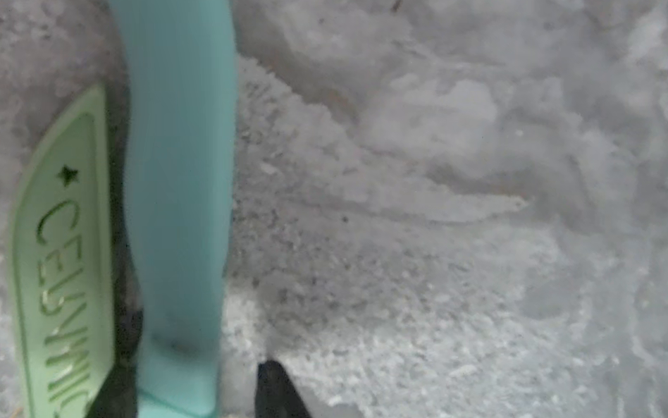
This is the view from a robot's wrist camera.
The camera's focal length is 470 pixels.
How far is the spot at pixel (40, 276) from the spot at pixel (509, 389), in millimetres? 107 millimetres
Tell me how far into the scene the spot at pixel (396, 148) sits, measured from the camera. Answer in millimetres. 94 millimetres
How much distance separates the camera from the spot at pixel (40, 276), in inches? 3.2 inches
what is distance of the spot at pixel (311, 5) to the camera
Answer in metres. 0.077 metres
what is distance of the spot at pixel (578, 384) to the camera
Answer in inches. 5.4 inches
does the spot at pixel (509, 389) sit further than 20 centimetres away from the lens no
